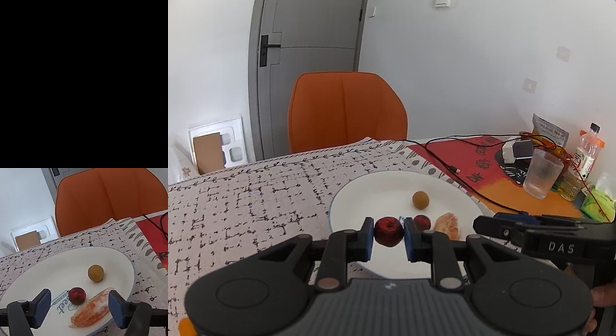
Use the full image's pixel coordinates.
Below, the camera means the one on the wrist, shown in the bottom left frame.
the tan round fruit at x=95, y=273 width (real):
25 mm
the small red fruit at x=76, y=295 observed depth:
246 mm
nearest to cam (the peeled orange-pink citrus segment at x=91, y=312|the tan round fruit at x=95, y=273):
The peeled orange-pink citrus segment
